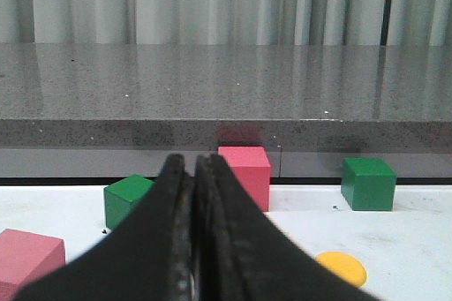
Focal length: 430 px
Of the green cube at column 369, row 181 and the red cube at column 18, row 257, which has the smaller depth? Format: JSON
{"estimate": "red cube"}
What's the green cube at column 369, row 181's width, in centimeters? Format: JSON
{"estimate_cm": 6.2}
